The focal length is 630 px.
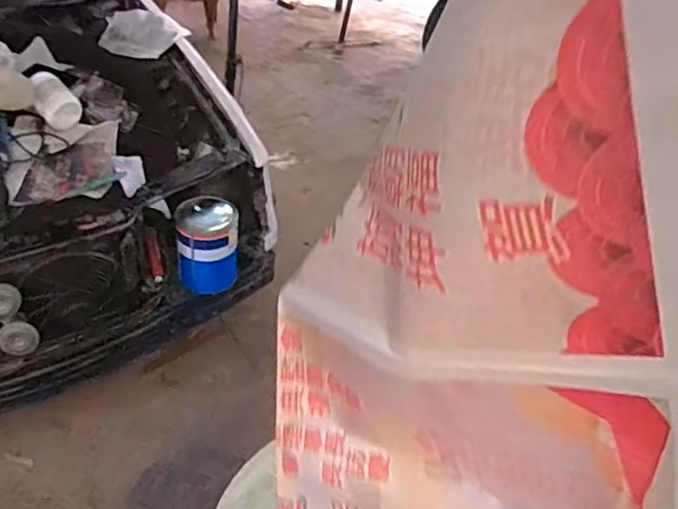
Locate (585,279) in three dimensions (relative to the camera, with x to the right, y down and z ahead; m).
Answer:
(0.100, 0.011, 0.284)

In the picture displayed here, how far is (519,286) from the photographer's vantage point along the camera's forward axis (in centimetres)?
29.9

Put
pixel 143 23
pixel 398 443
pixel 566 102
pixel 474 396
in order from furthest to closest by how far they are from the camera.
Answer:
pixel 143 23 → pixel 398 443 → pixel 474 396 → pixel 566 102

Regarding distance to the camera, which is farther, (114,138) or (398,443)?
(114,138)

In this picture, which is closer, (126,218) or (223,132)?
(126,218)

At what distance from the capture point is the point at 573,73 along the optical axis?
235 mm

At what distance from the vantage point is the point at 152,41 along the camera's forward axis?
211.9 cm

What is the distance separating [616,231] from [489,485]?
0.22m

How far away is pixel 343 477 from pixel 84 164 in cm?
146.7

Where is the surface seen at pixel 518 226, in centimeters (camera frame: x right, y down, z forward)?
(7.2, -1.1, 27.8)

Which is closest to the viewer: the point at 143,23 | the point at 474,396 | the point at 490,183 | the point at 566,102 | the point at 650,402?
the point at 566,102

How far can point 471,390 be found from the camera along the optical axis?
0.36 meters

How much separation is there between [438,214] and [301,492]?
278 millimetres

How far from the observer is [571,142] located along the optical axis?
24.8cm

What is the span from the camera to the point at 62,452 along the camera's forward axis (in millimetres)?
1767

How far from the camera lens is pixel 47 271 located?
1400 mm

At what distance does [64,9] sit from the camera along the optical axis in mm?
2200

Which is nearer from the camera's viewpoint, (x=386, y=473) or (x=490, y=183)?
(x=490, y=183)

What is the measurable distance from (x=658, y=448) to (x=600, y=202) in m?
0.14

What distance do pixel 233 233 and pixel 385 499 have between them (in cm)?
130.8

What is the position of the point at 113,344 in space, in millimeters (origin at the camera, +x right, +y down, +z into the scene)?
(-609, 244, 1620)

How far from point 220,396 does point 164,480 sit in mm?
298

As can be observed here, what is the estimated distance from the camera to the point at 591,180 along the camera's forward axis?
253 mm
